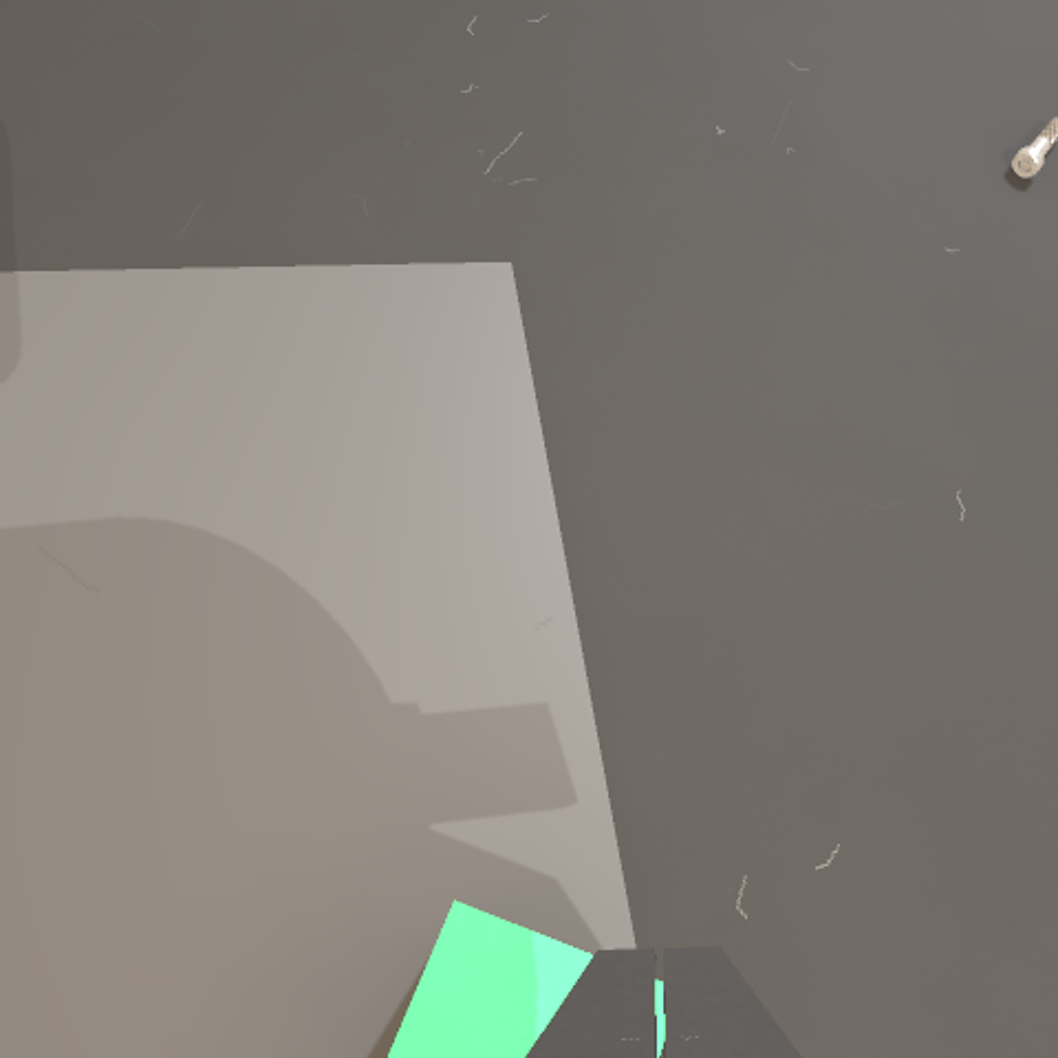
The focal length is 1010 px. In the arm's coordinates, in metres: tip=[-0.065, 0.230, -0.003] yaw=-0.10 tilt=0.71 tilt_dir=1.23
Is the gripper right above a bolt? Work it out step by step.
Bolt: pixel (1037, 150)
Spot straight below the gripper: (604, 995)
Error right in the picture ≈ 0.126 m
Error up in the picture ≈ 0.212 m
Picture right, in the arm's axes = (cos(yaw), sin(yaw)) = (cos(-0.10), sin(-0.10)) = (0.995, -0.100)
Picture up, in the arm's axes = (-sin(yaw), cos(yaw)) = (0.100, 0.995)
Move = error right × picture right + error up × picture up = 0.126 × (0.995, -0.100) + 0.212 × (0.100, 0.995) = (0.147, 0.198) m
New position = tip + move = (-0.065, 0.230) + (0.147, 0.198) = (0.082, 0.428) m
Length of the move = √(0.147² + 0.198²) = 0.247 m
Lined up (within 0.02 m)? 0.247 ≥ 0.02, so no
